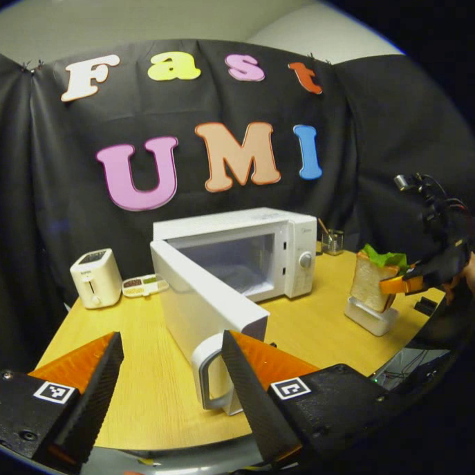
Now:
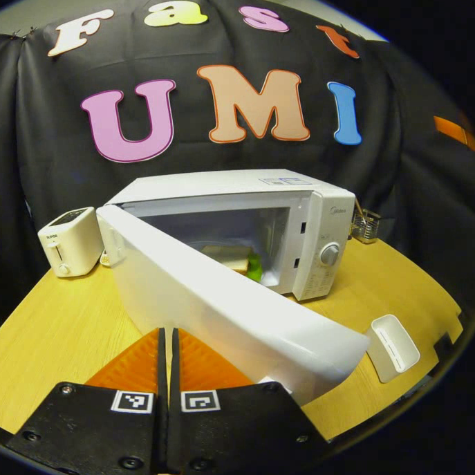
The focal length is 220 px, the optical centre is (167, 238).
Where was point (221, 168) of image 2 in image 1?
[218, 210]
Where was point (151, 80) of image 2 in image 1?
[158, 137]
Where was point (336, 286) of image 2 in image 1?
[316, 285]
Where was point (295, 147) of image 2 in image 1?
[270, 188]
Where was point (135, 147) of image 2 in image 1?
[144, 197]
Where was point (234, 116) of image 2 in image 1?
[223, 168]
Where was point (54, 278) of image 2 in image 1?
[83, 309]
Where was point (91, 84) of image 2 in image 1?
[105, 136]
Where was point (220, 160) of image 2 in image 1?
[213, 204]
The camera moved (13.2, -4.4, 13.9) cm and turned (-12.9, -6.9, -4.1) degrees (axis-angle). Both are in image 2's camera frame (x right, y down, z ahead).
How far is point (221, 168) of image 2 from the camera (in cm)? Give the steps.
Same point in image 1: (218, 210)
Lens distortion: too large to triangulate
Depth ≈ 64.8 cm
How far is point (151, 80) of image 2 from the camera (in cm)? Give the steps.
Same point in image 1: (158, 137)
Lens distortion: too large to triangulate
Depth ≈ 52.3 cm
